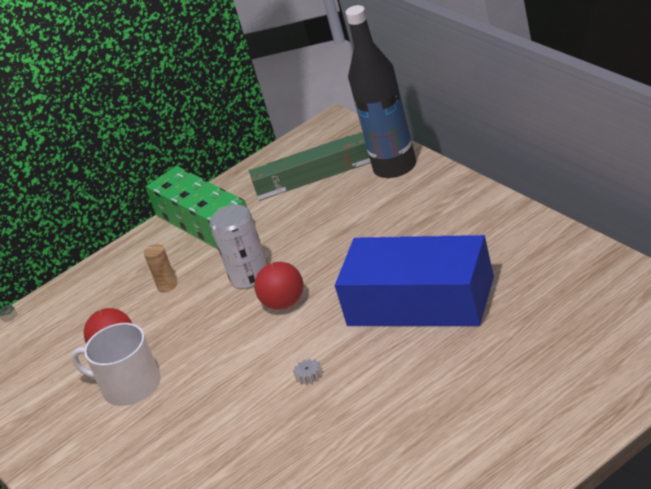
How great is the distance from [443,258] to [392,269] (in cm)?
7.6

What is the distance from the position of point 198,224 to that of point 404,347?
1.579 feet

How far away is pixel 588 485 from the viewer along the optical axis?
6.353ft

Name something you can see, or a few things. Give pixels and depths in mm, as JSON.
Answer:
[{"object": "cylinder", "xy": [160, 268], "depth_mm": 2424}, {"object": "gear", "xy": [308, 372], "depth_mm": 2191}]

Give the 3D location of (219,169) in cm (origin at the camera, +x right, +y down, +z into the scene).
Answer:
(-21.3, -14.9, 306.5)

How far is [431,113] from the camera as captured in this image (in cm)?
267.4

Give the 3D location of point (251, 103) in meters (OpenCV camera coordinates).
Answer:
(-0.147, -0.281, 3.053)

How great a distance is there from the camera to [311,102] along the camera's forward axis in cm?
375.1

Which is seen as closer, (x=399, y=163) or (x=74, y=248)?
(x=399, y=163)

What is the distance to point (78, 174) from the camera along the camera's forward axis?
286.7 cm

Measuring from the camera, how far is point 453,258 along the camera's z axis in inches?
86.99

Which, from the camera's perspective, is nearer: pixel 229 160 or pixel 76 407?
pixel 76 407

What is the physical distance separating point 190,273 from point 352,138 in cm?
37.0

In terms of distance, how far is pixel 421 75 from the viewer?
8.629 feet

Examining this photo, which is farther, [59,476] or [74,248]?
[74,248]

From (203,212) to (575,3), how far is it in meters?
2.56

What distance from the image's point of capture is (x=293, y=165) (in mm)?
2578

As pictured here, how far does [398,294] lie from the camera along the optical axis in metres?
2.21
